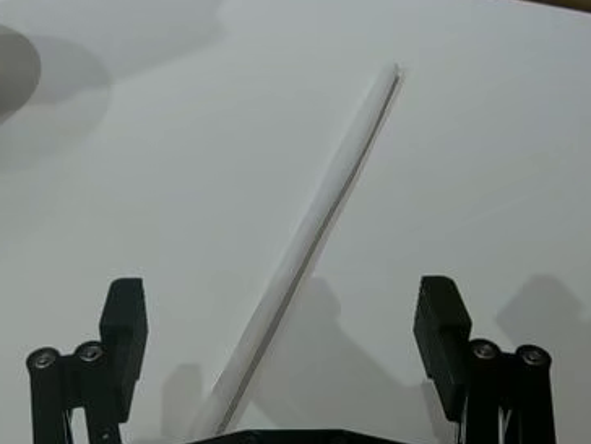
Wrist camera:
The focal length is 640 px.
the spot at <161, 2> depth from viewpoint: 0.333 m.
the spot at <346, 358> depth (from camera): 0.221 m.
Euclidean distance the spot at <267, 423> to the straw at pixel <327, 191>: 0.104 m.
the spot at <448, 335>/the spot at <406, 96> farther from lens: The spot at <406, 96>.
the spot at <221, 87> distance to camera: 0.298 m.
